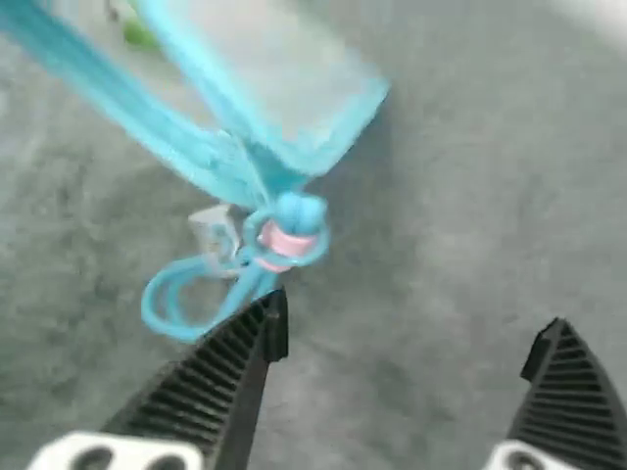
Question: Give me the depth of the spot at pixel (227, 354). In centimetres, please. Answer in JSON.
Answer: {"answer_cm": 10.2}

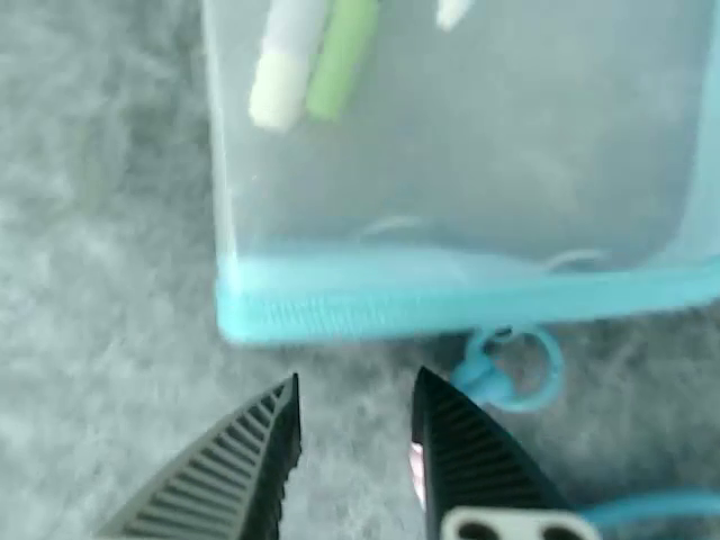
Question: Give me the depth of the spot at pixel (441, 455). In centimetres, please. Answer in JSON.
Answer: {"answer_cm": 8.3}

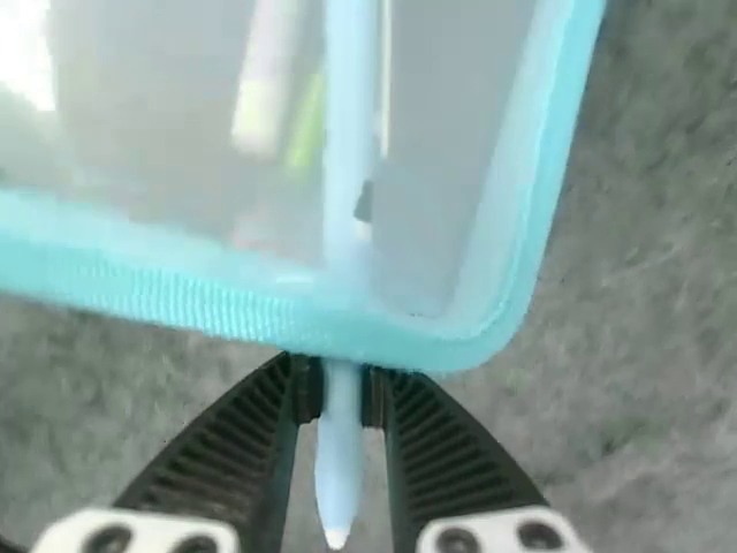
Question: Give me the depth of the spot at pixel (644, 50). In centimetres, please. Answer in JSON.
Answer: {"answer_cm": 17.3}

